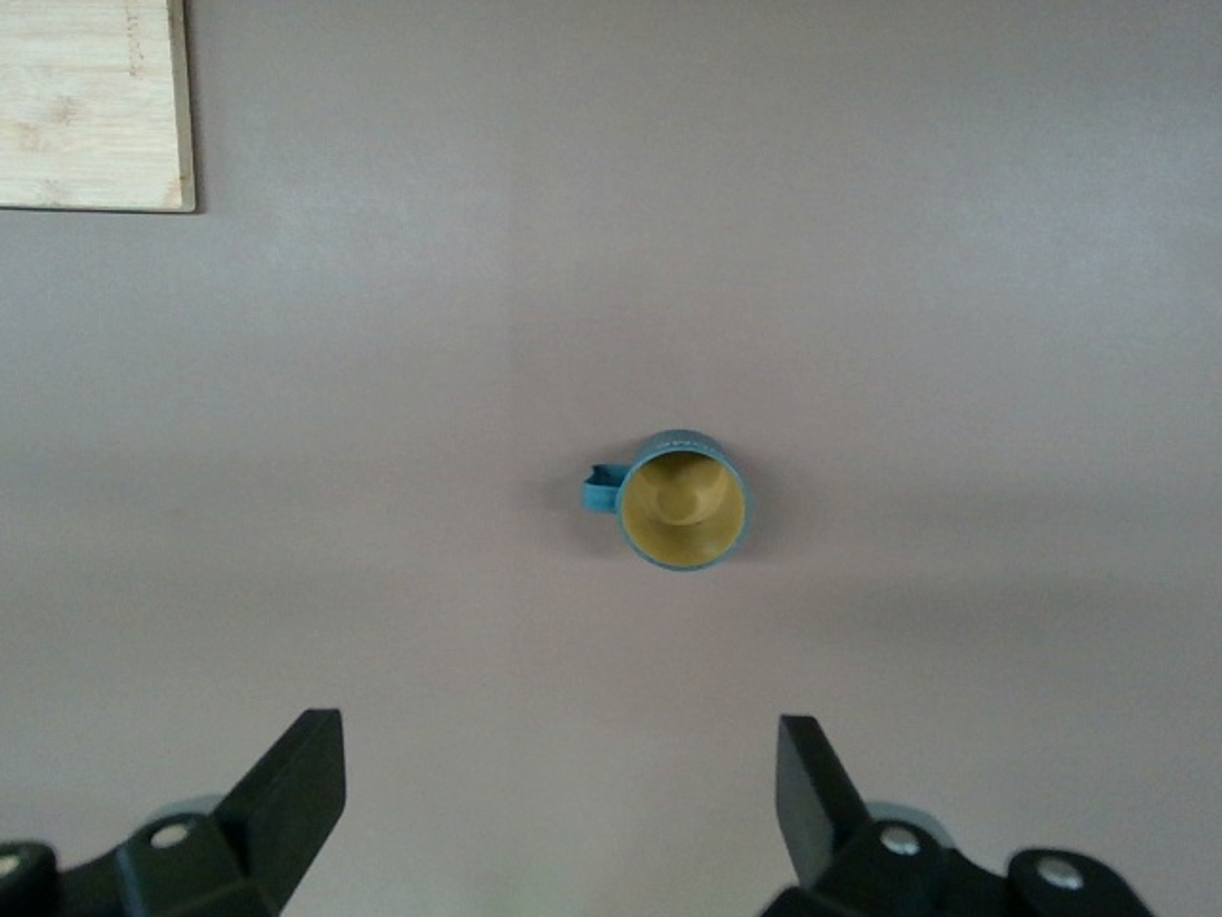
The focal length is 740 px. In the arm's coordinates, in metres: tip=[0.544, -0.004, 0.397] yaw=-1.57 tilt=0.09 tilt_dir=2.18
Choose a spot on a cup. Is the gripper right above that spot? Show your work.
Cup: pixel (680, 501)
Where the gripper would land: (629, 471)
Offset right in the image: about 0.035 m
Offset up in the image: about -0.035 m
Image right, in the arm's axes = (cos(yaw), sin(yaw)) = (cos(-1.57), sin(-1.57)) = (0.001, -1.000)
Image up, in the arm's axes = (-sin(yaw), cos(yaw)) = (1.000, 0.001)
Move = offset right * image right + offset up * image up = 0.035 * (0.001, -1.000) + (-0.035) * (1.000, 0.001) = (-0.035, -0.035) m
Target = tip + move = (0.544, -0.004) + (-0.035, -0.035) = (0.509, -0.039) m
Distance to move = sqrt((-0.035)^2 + (-0.035)^2) = 0.049 m
Lined up (within 0.02 m)? 0.049 >= 0.02, so no
